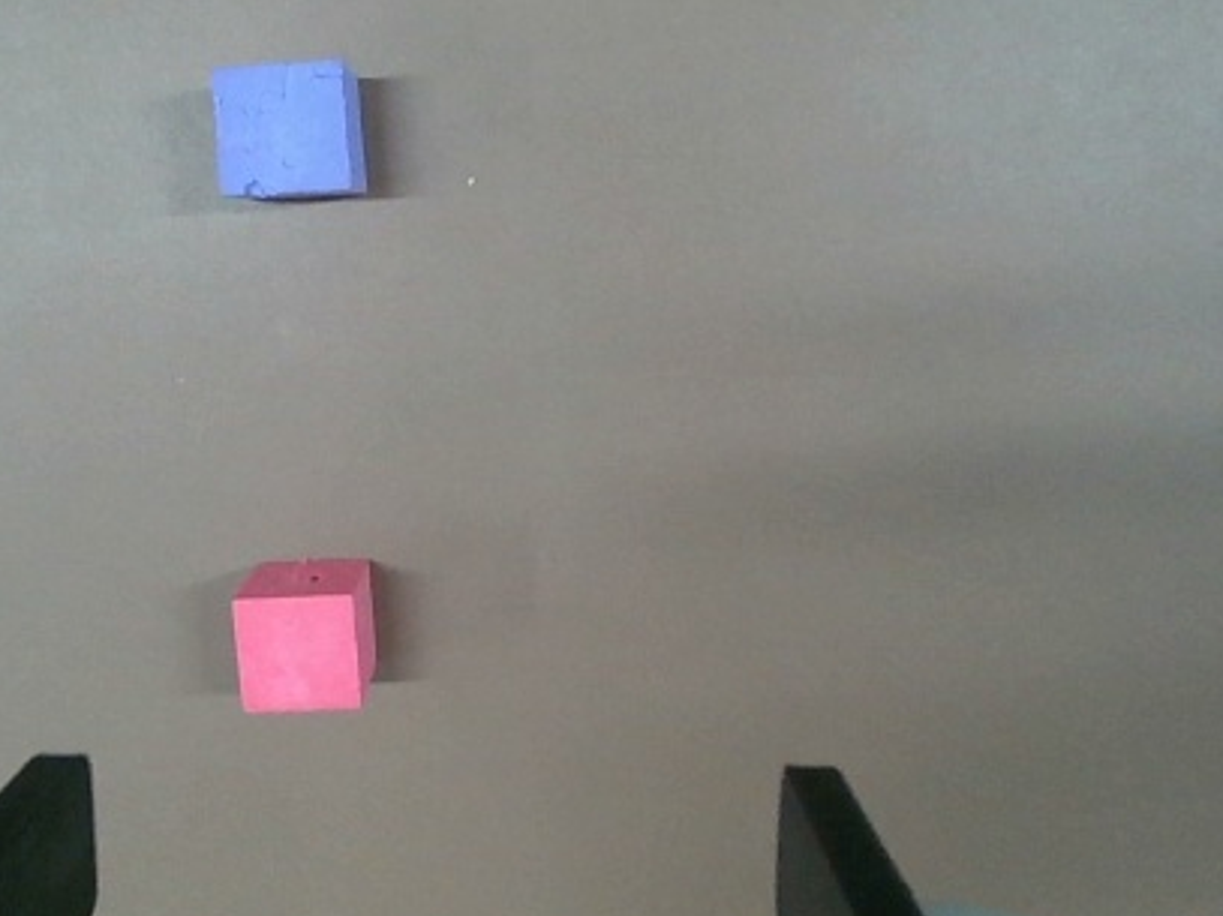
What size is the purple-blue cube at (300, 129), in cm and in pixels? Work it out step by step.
Physical size ≈ 6.5 cm
Edge pixels: (218, 136), (359, 125)
Size in pixels = √((359 − 218)² + (136 − 125)²) = 141 px
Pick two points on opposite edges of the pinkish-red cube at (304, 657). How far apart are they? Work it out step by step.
Physical size ≈ 7.5 cm
Edge pixels: (304, 563), (304, 710)
Size in pixels = 710 − 563 = 147 px
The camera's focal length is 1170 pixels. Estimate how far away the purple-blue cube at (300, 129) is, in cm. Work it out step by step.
Distance = focal length × physical size / size in pixels = 1170 × 6.5 / 141 = 53.9 cm
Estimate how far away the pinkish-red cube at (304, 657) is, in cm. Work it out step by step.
Distance = focal length × physical size / size in pixels = 1170 × 7.5 / 147 = 59.7 cm
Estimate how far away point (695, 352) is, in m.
0.609
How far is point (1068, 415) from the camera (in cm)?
61.3
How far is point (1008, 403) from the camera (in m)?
0.612
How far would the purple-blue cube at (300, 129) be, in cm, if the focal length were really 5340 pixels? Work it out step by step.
Distance = focal length × physical size / size in pixels = 5340 × 6.5 / 141 = 246.2 cm
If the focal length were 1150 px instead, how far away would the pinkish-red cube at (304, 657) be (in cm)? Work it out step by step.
Distance = focal length × physical size / size in pixels = 1150 × 7.5 / 147 = 58.7 cm
